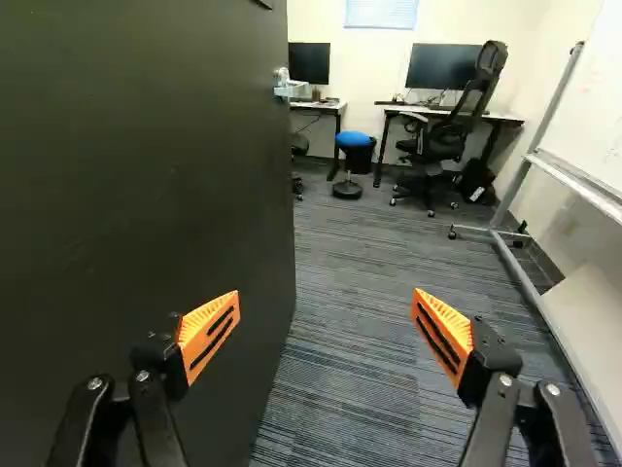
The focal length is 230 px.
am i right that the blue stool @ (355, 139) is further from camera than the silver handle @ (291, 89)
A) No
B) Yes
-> B) Yes
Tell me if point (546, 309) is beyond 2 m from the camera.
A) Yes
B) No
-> B) No
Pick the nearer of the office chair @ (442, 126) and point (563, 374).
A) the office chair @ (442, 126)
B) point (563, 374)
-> B) point (563, 374)
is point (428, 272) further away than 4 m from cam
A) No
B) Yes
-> A) No
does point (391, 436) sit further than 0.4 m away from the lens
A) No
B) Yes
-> B) Yes
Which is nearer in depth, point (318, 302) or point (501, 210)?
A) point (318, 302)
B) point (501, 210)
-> A) point (318, 302)
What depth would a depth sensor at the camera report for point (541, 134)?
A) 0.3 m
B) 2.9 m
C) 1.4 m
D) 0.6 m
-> C) 1.4 m
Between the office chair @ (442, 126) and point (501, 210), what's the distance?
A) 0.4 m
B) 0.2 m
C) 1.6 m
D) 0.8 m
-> D) 0.8 m
